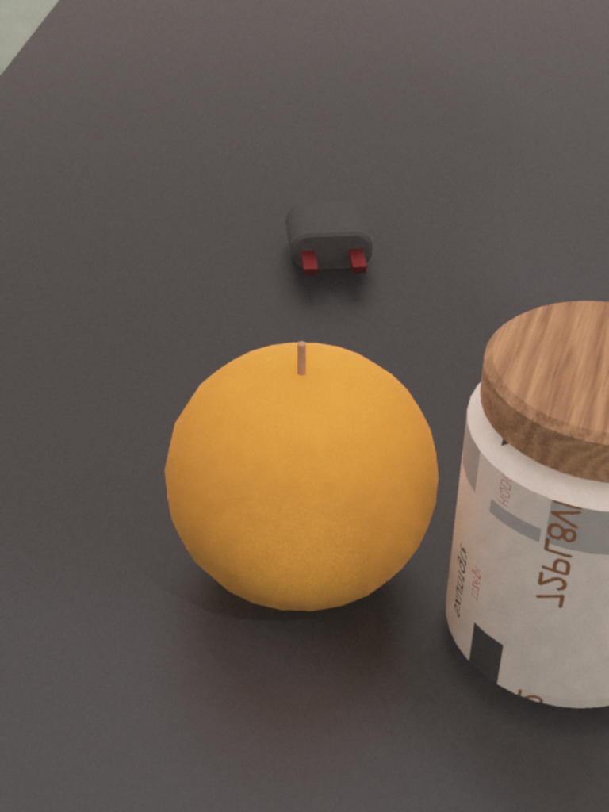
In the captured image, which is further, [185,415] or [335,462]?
[185,415]

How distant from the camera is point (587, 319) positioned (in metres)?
0.301

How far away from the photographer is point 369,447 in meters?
0.310

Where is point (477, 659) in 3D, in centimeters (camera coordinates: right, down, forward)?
(5.0, 7.3, 32.3)

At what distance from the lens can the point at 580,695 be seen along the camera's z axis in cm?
31.1

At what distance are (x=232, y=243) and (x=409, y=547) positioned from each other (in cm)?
25.4

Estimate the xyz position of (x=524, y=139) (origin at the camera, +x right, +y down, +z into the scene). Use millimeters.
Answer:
(126, -152, 639)

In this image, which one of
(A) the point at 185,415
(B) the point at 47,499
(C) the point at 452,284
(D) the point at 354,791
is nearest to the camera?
(D) the point at 354,791

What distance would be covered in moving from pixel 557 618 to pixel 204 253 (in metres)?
0.294

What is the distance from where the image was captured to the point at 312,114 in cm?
66.7

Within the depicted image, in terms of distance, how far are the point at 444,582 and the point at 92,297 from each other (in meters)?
0.224

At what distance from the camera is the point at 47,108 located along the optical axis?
26.54 inches

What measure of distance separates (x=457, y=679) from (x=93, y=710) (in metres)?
0.106

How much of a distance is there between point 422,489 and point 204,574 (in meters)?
0.084

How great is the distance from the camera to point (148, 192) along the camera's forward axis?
58.5 cm

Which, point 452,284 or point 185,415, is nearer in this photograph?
point 185,415

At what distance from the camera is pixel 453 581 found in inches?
12.92

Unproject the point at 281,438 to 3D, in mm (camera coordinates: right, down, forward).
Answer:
(-6, 9, 307)

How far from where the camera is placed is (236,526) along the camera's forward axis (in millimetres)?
309

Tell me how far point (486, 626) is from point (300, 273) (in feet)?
0.801

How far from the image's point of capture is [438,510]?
1.276 ft

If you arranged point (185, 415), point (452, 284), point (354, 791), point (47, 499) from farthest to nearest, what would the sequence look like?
1. point (452, 284)
2. point (47, 499)
3. point (185, 415)
4. point (354, 791)

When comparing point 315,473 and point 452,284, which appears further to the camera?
point 452,284
